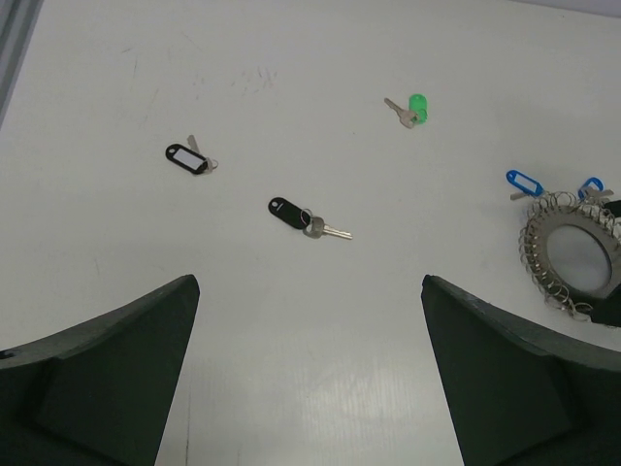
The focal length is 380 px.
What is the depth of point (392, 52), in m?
0.53
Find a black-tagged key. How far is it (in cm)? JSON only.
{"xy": [296, 217], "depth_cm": 39.9}
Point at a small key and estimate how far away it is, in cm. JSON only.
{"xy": [317, 228], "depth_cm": 40.2}
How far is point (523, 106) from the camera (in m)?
0.54
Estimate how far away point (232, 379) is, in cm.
33.4
